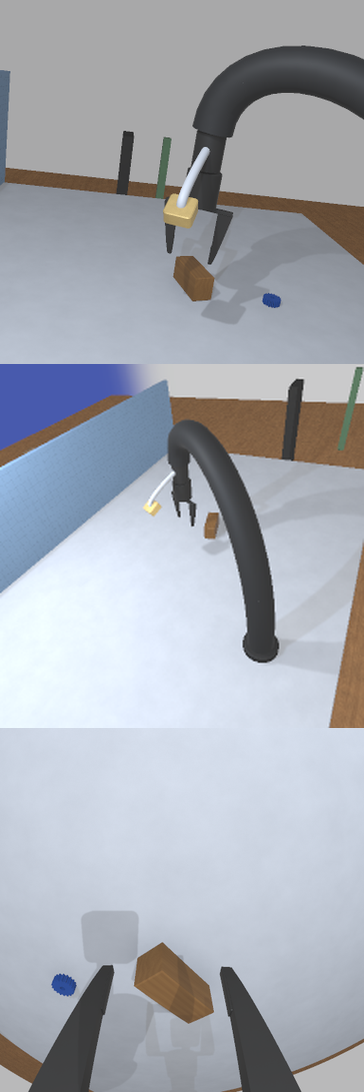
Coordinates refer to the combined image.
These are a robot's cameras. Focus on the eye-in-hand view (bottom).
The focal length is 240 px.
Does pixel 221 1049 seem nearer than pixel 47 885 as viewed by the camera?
No

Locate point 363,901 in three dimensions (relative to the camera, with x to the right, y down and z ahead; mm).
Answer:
(258, -11, 271)

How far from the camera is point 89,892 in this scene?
24.2 centimetres

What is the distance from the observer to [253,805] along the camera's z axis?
0.205 meters

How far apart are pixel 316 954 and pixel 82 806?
35.7 centimetres

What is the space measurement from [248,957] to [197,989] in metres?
0.081

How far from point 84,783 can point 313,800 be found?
0.742 feet

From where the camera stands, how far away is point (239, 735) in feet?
0.558

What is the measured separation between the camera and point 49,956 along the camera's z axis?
285 millimetres

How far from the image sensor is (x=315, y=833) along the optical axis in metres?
0.221

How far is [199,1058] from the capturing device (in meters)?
0.464

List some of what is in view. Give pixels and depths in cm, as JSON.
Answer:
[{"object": "block", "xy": [173, 984], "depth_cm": 24.9}, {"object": "gear", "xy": [64, 984], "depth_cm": 29.6}]

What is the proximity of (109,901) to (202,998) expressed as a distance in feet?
0.526

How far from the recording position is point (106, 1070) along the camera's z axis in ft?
1.627

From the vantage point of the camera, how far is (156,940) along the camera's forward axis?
27.9 cm

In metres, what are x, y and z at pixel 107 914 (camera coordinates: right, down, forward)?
(-0.083, 0.005, 0.257)
